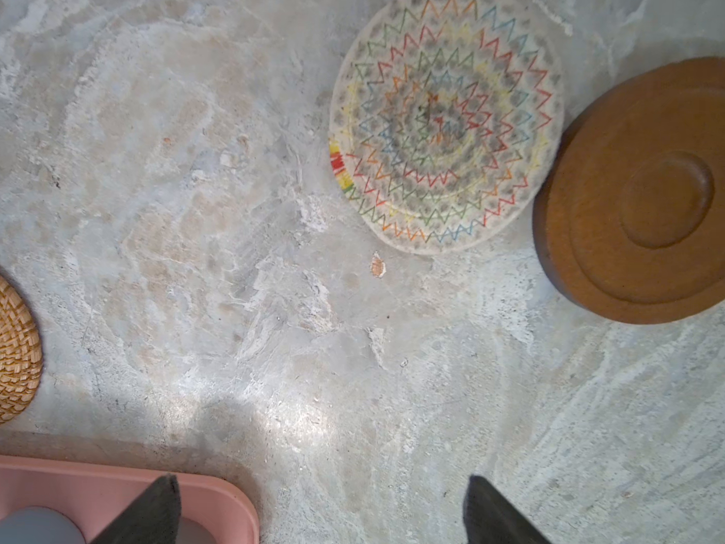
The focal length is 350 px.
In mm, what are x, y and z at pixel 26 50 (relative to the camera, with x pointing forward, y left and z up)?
(152, 160, 99)

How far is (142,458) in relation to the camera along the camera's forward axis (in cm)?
19.6

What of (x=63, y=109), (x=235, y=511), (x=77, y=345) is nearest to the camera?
(x=63, y=109)

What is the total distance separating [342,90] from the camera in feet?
0.556

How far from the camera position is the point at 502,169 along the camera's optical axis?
183 mm

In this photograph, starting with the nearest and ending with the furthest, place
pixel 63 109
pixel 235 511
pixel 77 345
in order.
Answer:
pixel 63 109 < pixel 77 345 < pixel 235 511

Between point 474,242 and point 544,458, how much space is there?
0.431 feet

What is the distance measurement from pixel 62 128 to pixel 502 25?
0.699 ft

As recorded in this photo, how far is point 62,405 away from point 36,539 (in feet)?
0.256

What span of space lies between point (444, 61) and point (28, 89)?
20.0 centimetres

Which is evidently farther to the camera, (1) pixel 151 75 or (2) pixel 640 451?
(2) pixel 640 451

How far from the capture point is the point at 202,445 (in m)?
0.197

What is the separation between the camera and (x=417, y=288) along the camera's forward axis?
19.2 cm

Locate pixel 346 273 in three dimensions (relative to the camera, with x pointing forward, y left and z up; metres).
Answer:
(0.187, 0.010, -0.002)

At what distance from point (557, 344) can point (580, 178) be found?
8.1 centimetres

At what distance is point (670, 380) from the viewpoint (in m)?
0.215

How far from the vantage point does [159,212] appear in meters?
0.171

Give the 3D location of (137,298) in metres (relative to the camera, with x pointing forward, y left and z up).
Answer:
(0.178, 0.127, -0.014)

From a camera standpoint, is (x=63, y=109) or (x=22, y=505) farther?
(x=22, y=505)

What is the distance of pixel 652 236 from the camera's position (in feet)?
0.634

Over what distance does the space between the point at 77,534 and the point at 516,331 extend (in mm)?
303

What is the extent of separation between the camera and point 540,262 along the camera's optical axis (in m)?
0.195

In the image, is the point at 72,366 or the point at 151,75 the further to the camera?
the point at 72,366
